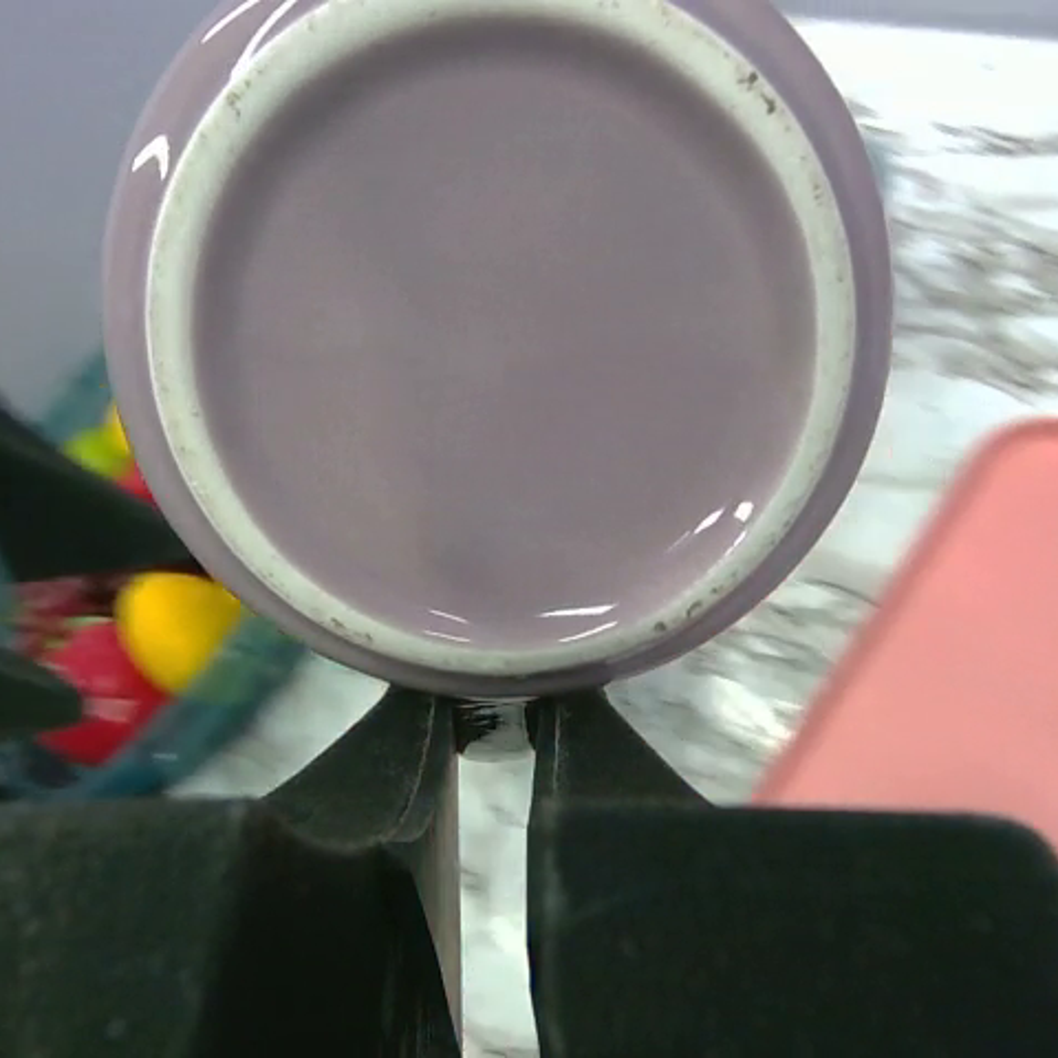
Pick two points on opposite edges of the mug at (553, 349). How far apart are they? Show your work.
Physical span: about 7.9 cm
Edge pixels: (106, 349), (887, 349)
Apparent span = 887 - 106 = 781 px
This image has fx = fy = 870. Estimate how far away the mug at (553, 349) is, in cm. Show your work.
Depth = focal length * physical span / apparent span = 870 * 7.9 / 781 = 8.8 cm
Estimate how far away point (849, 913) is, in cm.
3.1
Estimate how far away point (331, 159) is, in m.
0.08
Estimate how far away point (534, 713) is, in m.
0.10
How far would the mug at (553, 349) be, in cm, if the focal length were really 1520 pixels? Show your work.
Depth = focal length * physical span / apparent span = 1520 * 7.9 / 781 = 15.4 cm
